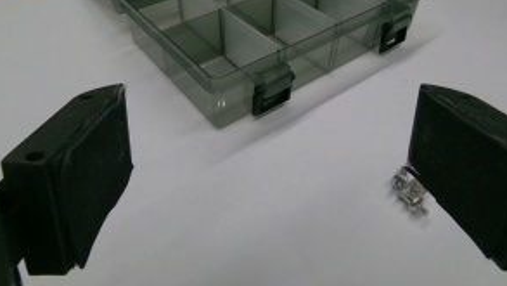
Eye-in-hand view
the box latch located at [274, 80] grasp width: 30 mm.
farther from lens, the box latch located at [274, 80] or the compartment box located at [253, 7]: The compartment box.
